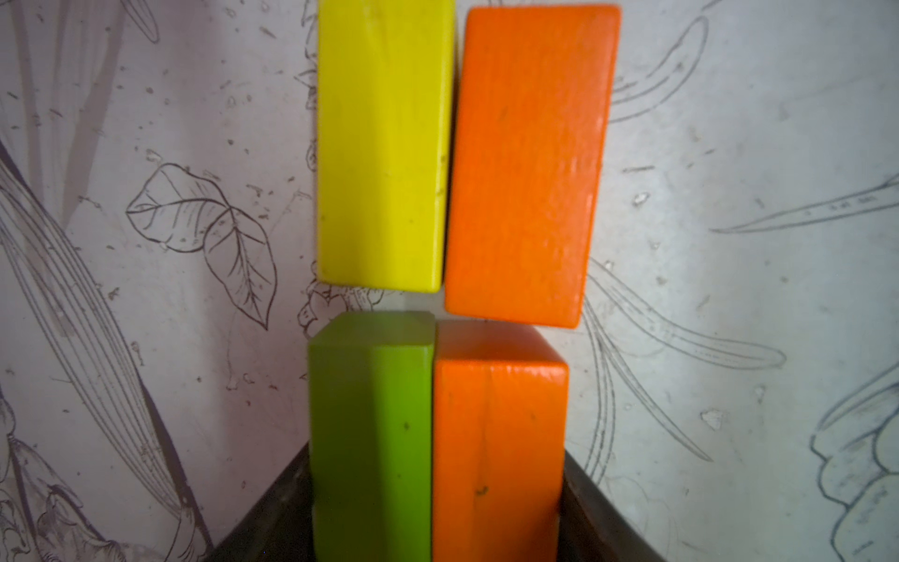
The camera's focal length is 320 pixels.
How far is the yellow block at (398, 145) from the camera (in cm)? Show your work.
Actual size ≈ 2.9 cm
Opposite edges: (318, 144), (449, 146)
Apparent size = sqrt((449 - 318)^2 + (146 - 144)^2) = 131 px
Distance from the camera = focal length * actual size / apparent size = 320 * 2.9 / 131 = 7.1 cm
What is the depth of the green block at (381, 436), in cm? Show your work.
Actual size ≈ 2.8 cm
Opposite edges: (311, 436), (431, 436)
Apparent size = 431 - 311 = 120 px
Distance from the camera = focal length * actual size / apparent size = 320 * 2.8 / 120 = 7.5 cm
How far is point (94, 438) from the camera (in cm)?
13.2
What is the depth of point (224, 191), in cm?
10.9
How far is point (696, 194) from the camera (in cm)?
8.7
